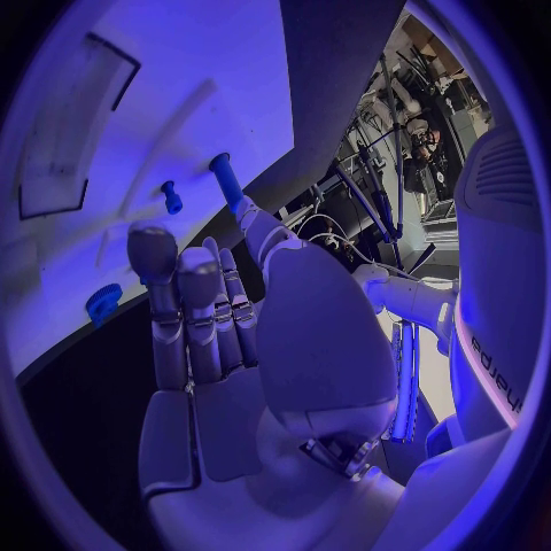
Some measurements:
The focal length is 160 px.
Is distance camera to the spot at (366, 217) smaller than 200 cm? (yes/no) Yes.
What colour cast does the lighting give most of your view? Most of the view has a strong blue-purple cast.
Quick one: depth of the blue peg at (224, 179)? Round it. ~12 cm.
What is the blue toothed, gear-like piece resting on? The pale tabletop
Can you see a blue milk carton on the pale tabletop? No, there is no milk carton on the tabletop.
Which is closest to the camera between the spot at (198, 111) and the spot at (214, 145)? The spot at (198, 111).
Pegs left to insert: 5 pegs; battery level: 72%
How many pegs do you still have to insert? 5 pegs
